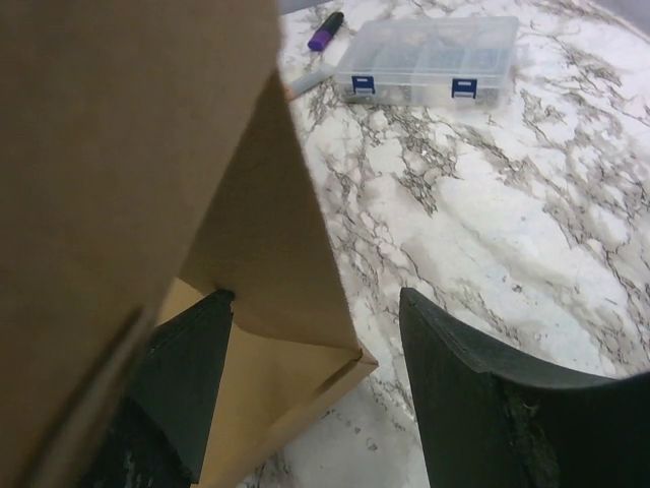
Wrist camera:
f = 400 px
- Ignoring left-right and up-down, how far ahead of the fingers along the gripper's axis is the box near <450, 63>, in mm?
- The box near <450, 63> is 370 mm ahead.
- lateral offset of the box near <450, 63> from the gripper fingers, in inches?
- That's 5.8 in to the right.
